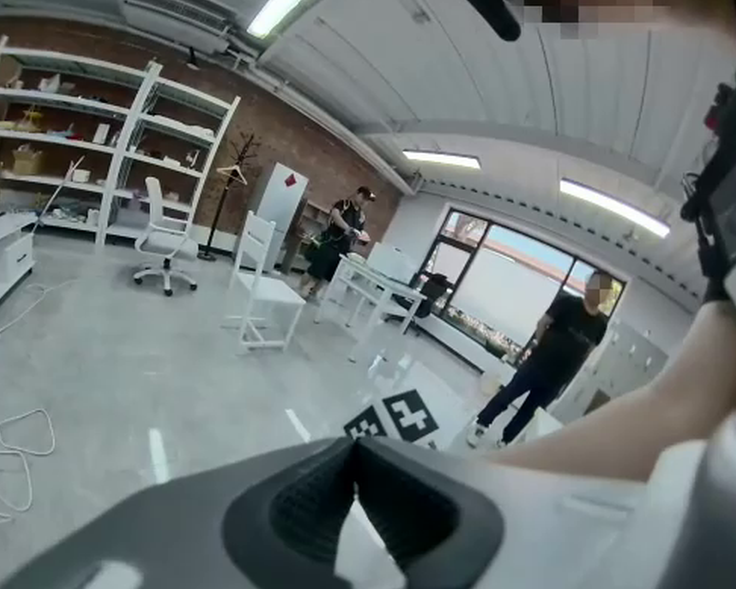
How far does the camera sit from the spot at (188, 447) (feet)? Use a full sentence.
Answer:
The distance from the camera to the spot at (188, 447) is 2.0 ft.
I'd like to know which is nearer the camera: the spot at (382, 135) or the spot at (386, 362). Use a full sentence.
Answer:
Depth-wise, of the spot at (382, 135) and the spot at (386, 362), the nearer is the spot at (386, 362).
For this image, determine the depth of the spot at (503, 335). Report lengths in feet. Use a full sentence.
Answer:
The spot at (503, 335) appears at a camera distance of 12.2 ft.
